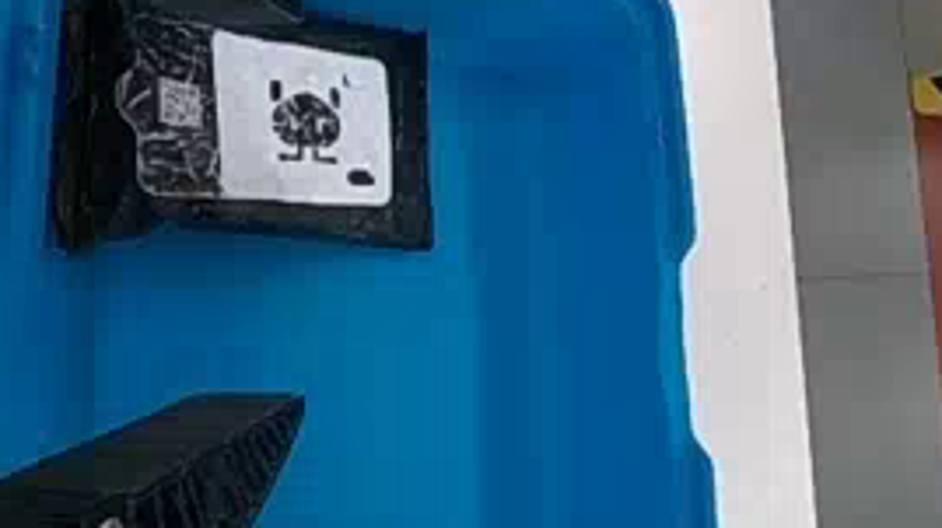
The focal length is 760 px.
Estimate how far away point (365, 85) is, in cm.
28.4
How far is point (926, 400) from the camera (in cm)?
207.0
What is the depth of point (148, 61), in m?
0.223
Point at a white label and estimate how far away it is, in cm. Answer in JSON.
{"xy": [302, 96], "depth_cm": 26.5}
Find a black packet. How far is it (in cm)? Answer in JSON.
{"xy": [239, 131], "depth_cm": 24.5}
